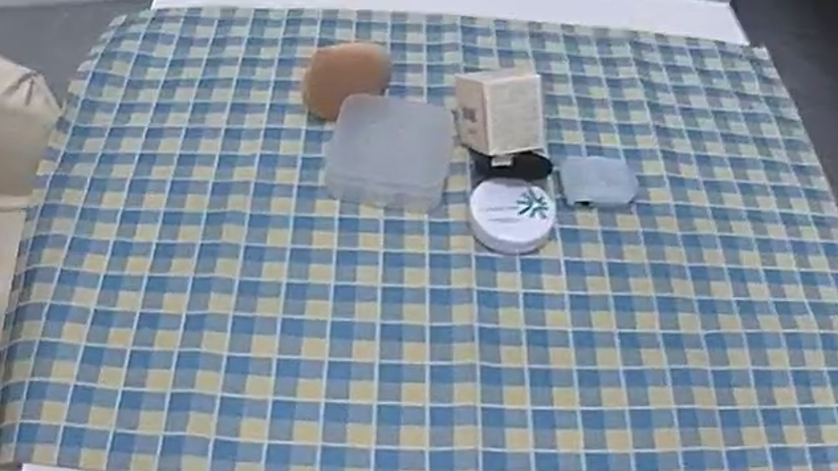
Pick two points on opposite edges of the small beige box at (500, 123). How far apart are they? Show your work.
Real size ≈ 5.7 cm
Edges: (497, 72), (502, 157)
Size in pixels = √((502 − 497)² + (157 − 72)²) = 85 px
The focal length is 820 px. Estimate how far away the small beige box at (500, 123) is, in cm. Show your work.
Depth = focal length × real size ÷ size in pixels = 820 × 5.7 ÷ 85 = 55.0 cm
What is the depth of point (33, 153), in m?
0.572
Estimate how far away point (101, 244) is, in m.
0.520
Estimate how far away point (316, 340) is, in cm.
48.3
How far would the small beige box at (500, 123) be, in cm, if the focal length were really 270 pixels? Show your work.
Depth = focal length × real size ÷ size in pixels = 270 × 5.7 ÷ 85 = 18.1 cm
